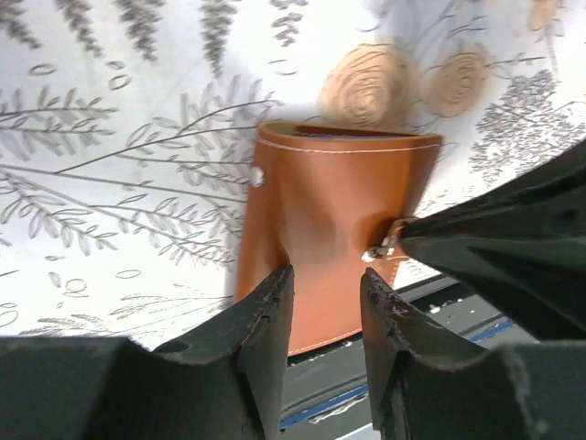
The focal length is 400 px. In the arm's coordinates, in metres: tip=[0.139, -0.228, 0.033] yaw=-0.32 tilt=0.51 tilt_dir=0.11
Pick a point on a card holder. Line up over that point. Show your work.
Card holder: pixel (338, 178)
Where the gripper would land: (314, 258)
Error right in the picture ≈ 0.010 m
Error up in the picture ≈ 0.035 m
Picture right, in the arm's axes = (cos(yaw), sin(yaw)) = (cos(-0.32), sin(-0.32)) = (0.949, -0.315)
Picture up, in the arm's axes = (-sin(yaw), cos(yaw)) = (0.315, 0.949)
Move = error right × picture right + error up × picture up = 0.010 × (0.949, -0.315) + 0.035 × (0.315, 0.949) = (0.021, 0.030) m
Target = tip + move = (0.139, -0.228) + (0.021, 0.030) = (0.160, -0.198) m
Distance to move = √(0.021² + 0.030²) = 0.037 m
Lined up before moving (within 0.02 m)? 0.037 ≥ 0.02, so no
